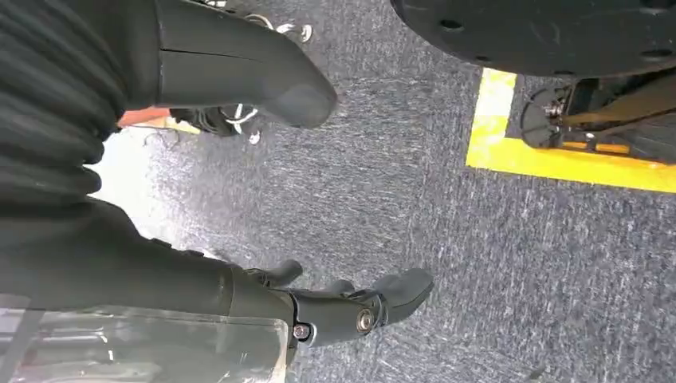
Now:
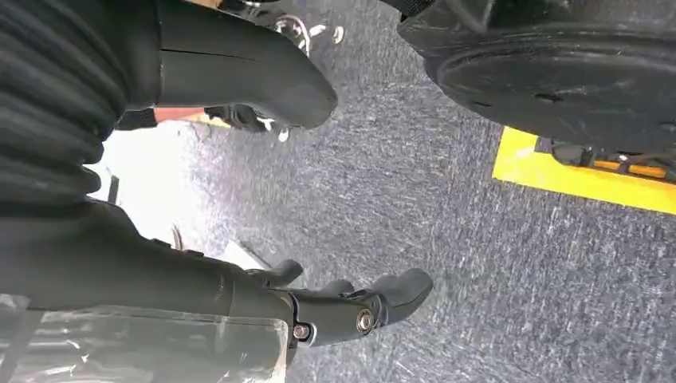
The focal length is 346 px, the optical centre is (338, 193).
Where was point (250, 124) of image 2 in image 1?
[219, 127]
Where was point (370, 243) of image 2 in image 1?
[348, 241]
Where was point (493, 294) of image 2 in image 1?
[473, 281]
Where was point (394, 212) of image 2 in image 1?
[371, 207]
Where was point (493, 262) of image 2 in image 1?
[471, 249]
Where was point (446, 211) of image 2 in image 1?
[423, 202]
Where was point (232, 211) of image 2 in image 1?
[204, 218]
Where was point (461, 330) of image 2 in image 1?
[443, 321]
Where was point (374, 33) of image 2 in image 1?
[342, 30]
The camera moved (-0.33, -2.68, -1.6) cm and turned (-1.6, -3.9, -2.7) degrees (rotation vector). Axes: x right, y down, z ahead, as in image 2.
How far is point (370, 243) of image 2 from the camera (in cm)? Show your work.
In image 1: (348, 241)
Lens distortion: small
With the camera's turn undone = (348, 241) rotated by (1.6, 3.9, 2.7) degrees = (370, 232)
Parallax in y = 232 − 243 = -11 px
Pixels from centre = 232 − 193 = 39 px
Depth = (focal length × move down − pixels from centre × move ahead) ÷ parallax = (346 × (-2.68) − 39 × (-1.6)) ÷ (-11) = (-927.28 − (-62.4)) ÷ (-11) = -864.88 ÷ (-11) = 78.6 cm
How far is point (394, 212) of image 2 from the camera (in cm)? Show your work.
In image 1: (371, 207)
Lens distortion: small
With the camera's turn undone = (371, 207) rotated by (1.6, 3.9, 2.7) degrees = (394, 200)
Parallax in y = 200 − 212 = -12 px
Pixels from centre = 200 − 193 = 7 px
Depth = (focal length × move down − pixels from centre × move ahead) ÷ parallax = (346 × (-2.68) − 7 × (-1.6)) ÷ (-12) = (-927.28 − (-11.2)) ÷ (-12) = -916.08 ÷ (-12) = 76.3 cm
